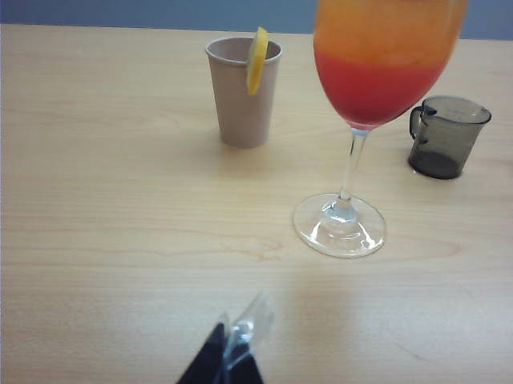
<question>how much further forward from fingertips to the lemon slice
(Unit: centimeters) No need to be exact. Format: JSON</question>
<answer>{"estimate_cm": 24}</answer>
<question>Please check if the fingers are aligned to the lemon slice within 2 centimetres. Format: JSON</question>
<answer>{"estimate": false}</answer>
